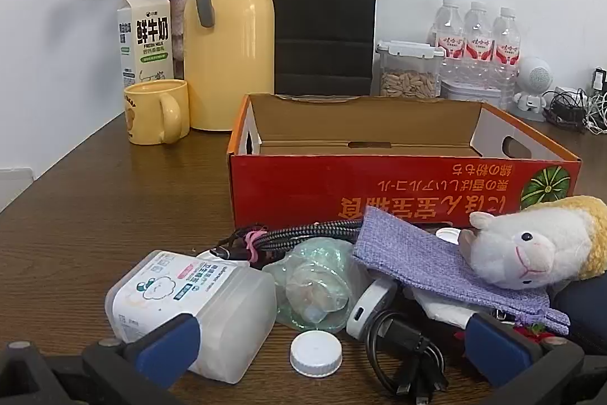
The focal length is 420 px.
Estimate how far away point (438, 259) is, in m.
0.260
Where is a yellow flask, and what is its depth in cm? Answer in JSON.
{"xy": [229, 31], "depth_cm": 52.9}
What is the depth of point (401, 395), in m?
0.200
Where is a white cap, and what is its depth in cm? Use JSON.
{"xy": [316, 355], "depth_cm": 22.3}
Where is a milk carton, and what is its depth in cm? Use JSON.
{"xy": [143, 31], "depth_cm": 58.1}
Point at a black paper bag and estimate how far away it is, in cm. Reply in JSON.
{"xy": [319, 14], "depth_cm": 66.0}
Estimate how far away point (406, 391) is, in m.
0.198
